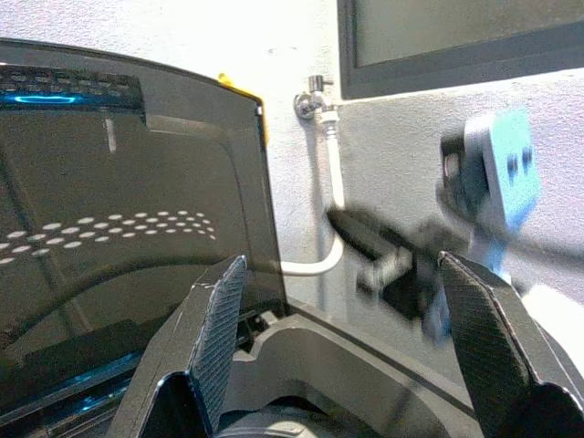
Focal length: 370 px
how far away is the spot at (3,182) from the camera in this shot around 26.3 centimetres
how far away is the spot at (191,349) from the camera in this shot around 7.2 centimetres
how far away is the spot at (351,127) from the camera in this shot around 73.3 centimetres
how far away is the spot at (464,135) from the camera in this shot around 17.4 centimetres
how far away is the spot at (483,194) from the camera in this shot around 17.8 centimetres
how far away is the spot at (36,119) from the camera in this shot around 26.9 centimetres
